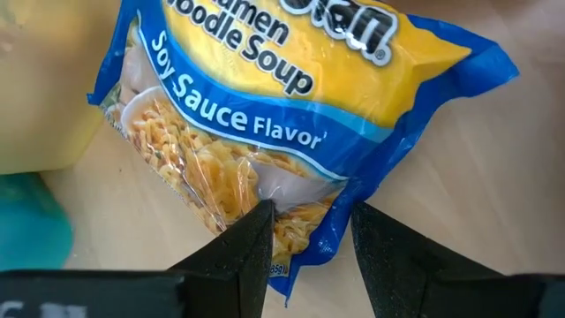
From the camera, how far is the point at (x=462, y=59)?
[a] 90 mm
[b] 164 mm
a
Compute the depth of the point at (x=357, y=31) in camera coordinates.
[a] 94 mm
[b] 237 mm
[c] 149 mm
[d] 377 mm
a
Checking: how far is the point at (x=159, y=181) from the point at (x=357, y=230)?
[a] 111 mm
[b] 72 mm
a
